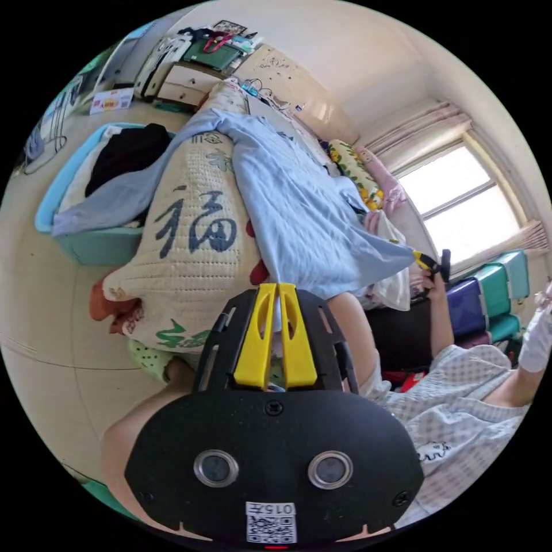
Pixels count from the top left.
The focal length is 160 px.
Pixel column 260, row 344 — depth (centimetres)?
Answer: 7.5 centimetres
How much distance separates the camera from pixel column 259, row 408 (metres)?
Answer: 0.045 metres
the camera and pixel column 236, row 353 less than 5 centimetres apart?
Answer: no
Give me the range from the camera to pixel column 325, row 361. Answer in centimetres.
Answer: 6.6 centimetres
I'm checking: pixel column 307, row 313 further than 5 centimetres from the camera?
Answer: yes
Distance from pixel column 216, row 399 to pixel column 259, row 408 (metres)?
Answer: 0.016 metres
